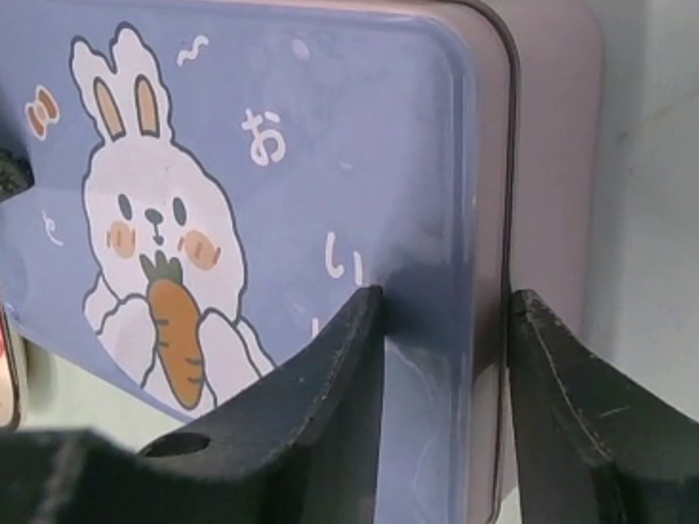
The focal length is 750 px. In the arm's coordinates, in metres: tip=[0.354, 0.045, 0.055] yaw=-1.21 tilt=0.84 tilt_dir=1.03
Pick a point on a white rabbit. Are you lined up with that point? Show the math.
White rabbit: pixel (160, 218)
Where the gripper would land, going straight down: (448, 302)
Offset right in the image ≈ -0.082 m
Offset up in the image ≈ 0.007 m
Image right, in the arm's axes = (cos(yaw), sin(yaw)) = (cos(-1.21), sin(-1.21)) = (0.353, -0.936)
Image up, in the arm's axes = (-sin(yaw), cos(yaw)) = (0.936, 0.353)
Move = offset right × image right + offset up × image up = -0.082 × (0.353, -0.936) + 0.007 × (0.936, 0.353) = (-0.022, 0.079) m
Target = tip + move = (0.354, 0.045) + (-0.022, 0.079) = (0.332, 0.124) m
Length of the move = √((-0.022)² + 0.079²) = 0.082 m
Lined up (within 0.02 m)? 0.082 ≥ 0.02, so no
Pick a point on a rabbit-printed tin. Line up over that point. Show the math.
Rabbit-printed tin: pixel (248, 151)
Where the gripper would land, going straight down: (448, 302)
Offset right in the image ≈ -0.045 m
Offset up in the image ≈ 0.028 m
Image right, in the arm's axes = (cos(yaw), sin(yaw)) = (cos(-1.21), sin(-1.21)) = (0.353, -0.936)
Image up, in the arm's axes = (-sin(yaw), cos(yaw)) = (0.936, 0.353)
Move = offset right × image right + offset up × image up = -0.045 × (0.353, -0.936) + 0.028 × (0.936, 0.353) = (0.010, 0.052) m
Target = tip + move = (0.354, 0.045) + (0.010, 0.052) = (0.364, 0.097) m
Length of the move = √(0.010² + 0.052²) = 0.053 m
Lined up already (within 0.02 m)? 0.053 ≥ 0.02, so no
